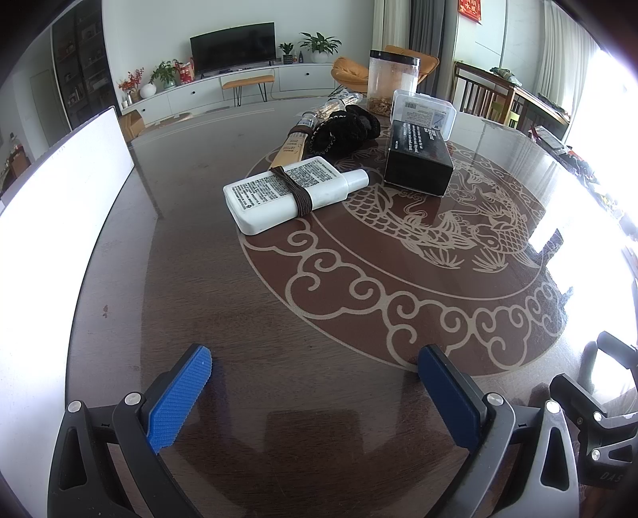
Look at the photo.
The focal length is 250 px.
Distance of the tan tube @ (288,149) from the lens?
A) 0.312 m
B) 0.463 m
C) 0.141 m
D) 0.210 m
D)

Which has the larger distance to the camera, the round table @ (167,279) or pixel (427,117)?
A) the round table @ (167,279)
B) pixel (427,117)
B)

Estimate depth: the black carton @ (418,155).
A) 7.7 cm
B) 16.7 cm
B)

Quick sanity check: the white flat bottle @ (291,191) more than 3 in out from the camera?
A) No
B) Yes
B)

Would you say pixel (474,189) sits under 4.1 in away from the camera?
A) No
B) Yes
A)

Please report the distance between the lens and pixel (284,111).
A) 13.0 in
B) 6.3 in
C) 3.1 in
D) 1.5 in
A)

